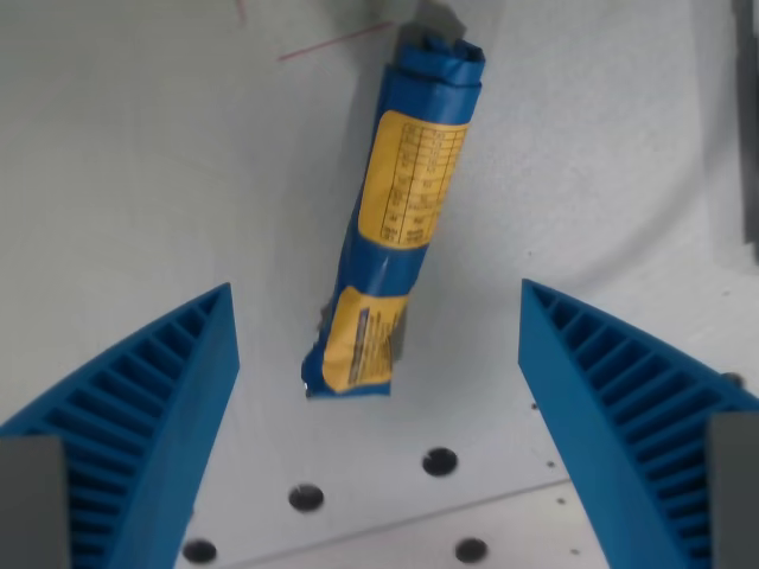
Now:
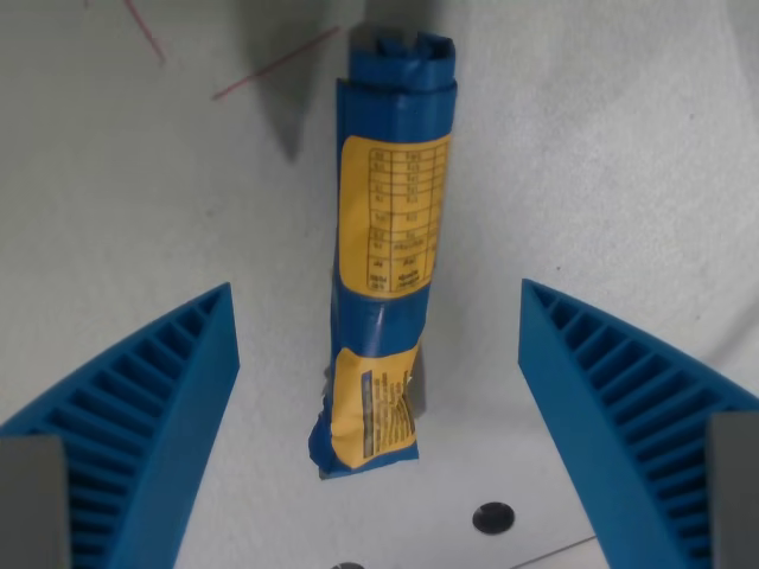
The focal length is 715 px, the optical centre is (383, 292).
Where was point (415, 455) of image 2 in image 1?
[387, 392]
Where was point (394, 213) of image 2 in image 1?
[414, 179]
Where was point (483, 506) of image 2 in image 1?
[431, 451]
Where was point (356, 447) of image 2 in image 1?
[343, 373]
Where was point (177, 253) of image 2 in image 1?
[220, 185]
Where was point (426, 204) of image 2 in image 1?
[440, 176]
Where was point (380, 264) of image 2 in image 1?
[394, 219]
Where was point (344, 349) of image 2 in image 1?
[349, 286]
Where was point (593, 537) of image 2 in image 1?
[519, 492]
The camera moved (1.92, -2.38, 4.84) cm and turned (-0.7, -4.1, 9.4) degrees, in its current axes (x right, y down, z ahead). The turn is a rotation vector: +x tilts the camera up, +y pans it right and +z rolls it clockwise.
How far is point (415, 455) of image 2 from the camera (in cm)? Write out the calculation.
Match in image 1: (387, 392)
Lens distortion: small
Without the rotation = (387, 392) rotated by (0.7, 4.1, -9.4) degrees = (454, 377)
Shift in y = 377 − 455 = -78 px
Pixels from centre = 377 − 292 = 85 px
Depth = (focal length × move down − pixels from centre × move ahead) ÷ shift = (715 × (-2.38) − 85 × 4.84) ÷ (-78) = (-1701.7 − 411.4) ÷ (-78) = -2113.1 ÷ (-78) = 27.1 cm
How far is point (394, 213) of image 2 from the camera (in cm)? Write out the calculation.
Match in image 1: (414, 179)
Lens distortion: small
Without the rotation = (414, 179) rotated by (0.7, 4.1, -9.4) degrees = (446, 162)
Shift in x = 446 − 394 = 52 px
Pixels from centre = 446 − 383 = 63 px
Depth = (focal length × move right − pixels from centre × move ahead) ÷ shift = (715 × 1.92 − 63 × 4.84) ÷ 52 = (1372.8 − 304.92) ÷ 52 = 1067.88 ÷ 52 = 20.5 cm
